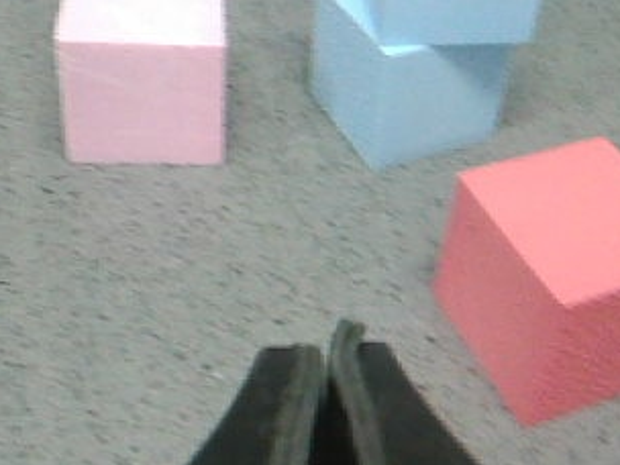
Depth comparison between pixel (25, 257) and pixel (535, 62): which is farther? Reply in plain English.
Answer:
Between pixel (25, 257) and pixel (535, 62), the object deeper in the scene is pixel (535, 62).
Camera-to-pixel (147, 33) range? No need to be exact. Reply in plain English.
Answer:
By my estimate, pixel (147, 33) is 37cm from the camera.
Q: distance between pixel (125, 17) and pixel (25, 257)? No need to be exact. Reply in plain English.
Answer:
The distance separating pixel (125, 17) and pixel (25, 257) is roughly 10cm.
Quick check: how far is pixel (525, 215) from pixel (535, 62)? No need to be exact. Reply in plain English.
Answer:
The vector from pixel (525, 215) to pixel (535, 62) has a length of 19cm.
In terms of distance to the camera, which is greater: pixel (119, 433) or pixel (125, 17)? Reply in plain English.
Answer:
Between pixel (125, 17) and pixel (119, 433), the one that lies farther from the camera is pixel (125, 17).
